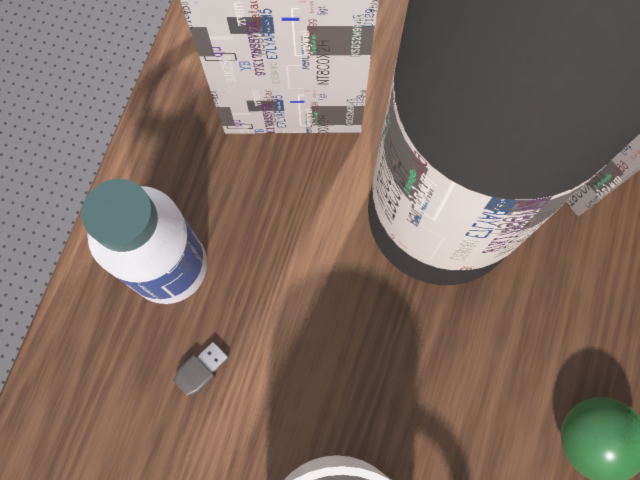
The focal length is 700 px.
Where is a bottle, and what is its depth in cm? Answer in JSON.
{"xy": [143, 240], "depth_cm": 30.6}
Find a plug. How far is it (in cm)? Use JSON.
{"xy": [199, 370], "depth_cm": 37.6}
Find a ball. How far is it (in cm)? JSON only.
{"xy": [602, 439], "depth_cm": 33.6}
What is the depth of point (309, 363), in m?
0.386
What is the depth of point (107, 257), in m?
0.318
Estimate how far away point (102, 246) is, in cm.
31.3
